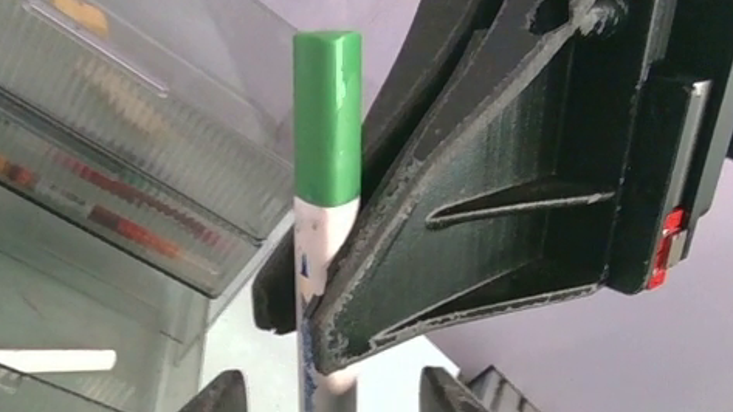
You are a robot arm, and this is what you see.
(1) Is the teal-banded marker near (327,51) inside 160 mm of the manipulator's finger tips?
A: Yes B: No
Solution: A
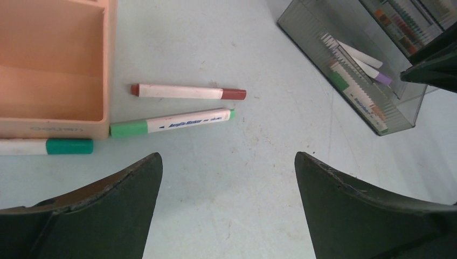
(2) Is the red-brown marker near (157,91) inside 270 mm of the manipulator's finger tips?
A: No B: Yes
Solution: B
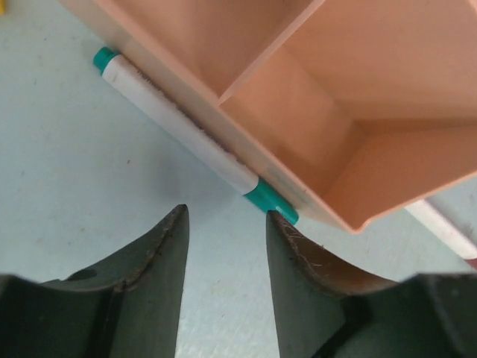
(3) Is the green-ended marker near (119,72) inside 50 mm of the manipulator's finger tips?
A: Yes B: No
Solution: B
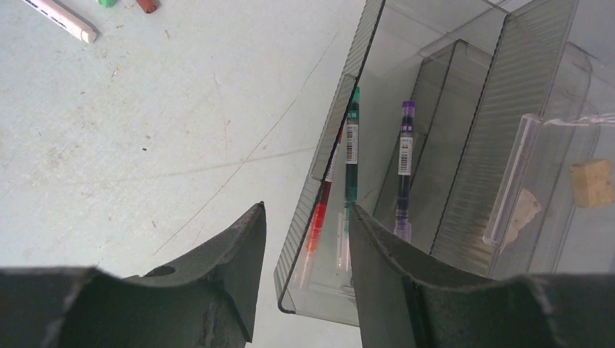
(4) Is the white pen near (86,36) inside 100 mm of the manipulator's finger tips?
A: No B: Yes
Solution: A
